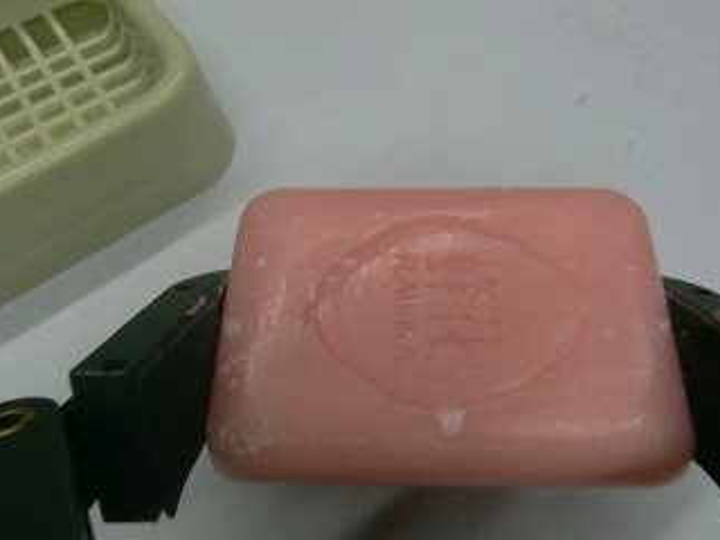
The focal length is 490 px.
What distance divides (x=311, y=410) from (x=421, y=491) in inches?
2.26

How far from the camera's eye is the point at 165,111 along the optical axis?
0.420ft

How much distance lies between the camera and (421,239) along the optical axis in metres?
0.078

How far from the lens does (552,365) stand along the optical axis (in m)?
0.069

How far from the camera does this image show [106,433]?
0.065 meters

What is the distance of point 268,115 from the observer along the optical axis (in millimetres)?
164

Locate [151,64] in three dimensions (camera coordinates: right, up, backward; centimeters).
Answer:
(-6.0, 6.0, -14.5)

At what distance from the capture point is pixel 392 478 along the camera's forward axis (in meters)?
0.068

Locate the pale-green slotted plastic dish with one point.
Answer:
(30,145)

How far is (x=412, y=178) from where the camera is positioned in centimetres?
15.0

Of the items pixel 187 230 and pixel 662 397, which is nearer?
pixel 662 397

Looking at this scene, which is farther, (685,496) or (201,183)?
(201,183)

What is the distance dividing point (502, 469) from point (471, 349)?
0.66 inches

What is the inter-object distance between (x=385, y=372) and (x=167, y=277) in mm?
91

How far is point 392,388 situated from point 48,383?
0.341ft

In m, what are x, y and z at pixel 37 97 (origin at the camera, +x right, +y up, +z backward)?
(-0.099, 0.053, -0.154)

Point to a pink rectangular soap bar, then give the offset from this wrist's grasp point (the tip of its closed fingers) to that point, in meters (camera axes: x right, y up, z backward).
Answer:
[448, 338], offset (-0.002, -0.003, 0.041)

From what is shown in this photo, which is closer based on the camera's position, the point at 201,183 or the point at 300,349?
the point at 300,349

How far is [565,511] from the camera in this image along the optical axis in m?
0.109
